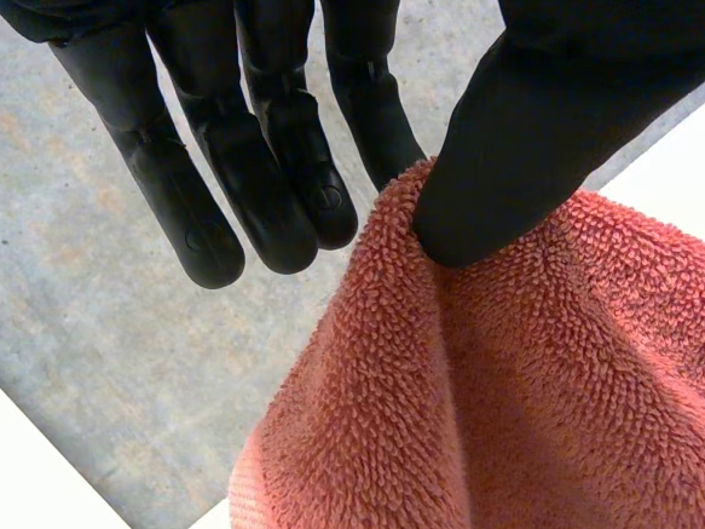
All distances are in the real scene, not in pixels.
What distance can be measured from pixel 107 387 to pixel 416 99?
617 mm

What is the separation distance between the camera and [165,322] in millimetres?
662

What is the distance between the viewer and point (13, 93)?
0.609 meters

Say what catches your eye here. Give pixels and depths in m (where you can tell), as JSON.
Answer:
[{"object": "towel", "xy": [533, 401]}, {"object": "grey concrete wall", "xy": [75, 341], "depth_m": 0.637}]

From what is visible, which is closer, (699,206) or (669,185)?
(699,206)

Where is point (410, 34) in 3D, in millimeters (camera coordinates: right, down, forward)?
(88, -349, 724)

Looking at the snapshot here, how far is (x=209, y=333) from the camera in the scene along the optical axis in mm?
676

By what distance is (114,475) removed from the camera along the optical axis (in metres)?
0.655

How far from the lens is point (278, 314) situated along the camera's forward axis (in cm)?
69.7

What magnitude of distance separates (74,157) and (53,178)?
1.52 inches

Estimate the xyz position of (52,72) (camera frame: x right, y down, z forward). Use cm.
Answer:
(-39.8, -25.5, 61.8)

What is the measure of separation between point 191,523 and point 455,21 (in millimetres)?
854

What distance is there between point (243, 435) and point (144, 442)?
5.47 inches

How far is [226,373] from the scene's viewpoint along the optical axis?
684mm

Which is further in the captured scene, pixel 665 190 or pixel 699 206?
pixel 665 190

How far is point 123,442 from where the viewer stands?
65.6 cm

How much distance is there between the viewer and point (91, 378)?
0.644m
